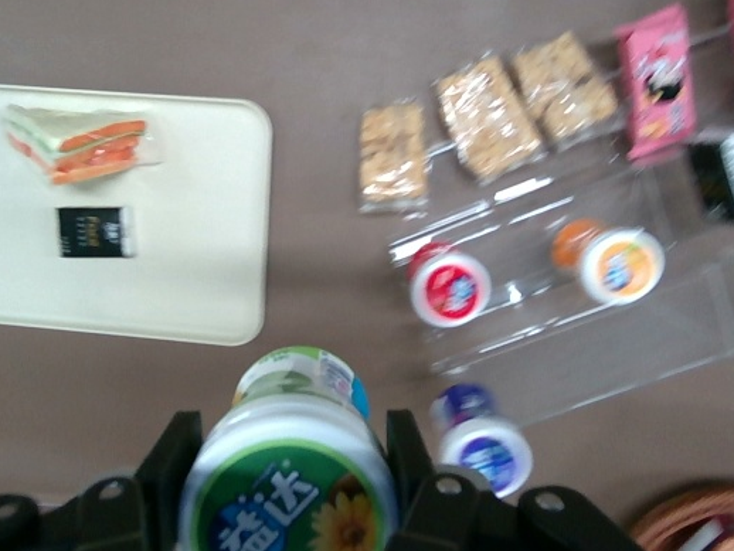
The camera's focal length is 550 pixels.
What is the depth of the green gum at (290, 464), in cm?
12.8
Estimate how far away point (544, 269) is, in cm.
57.8
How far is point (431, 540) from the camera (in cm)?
8.2
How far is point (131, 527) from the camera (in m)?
0.093
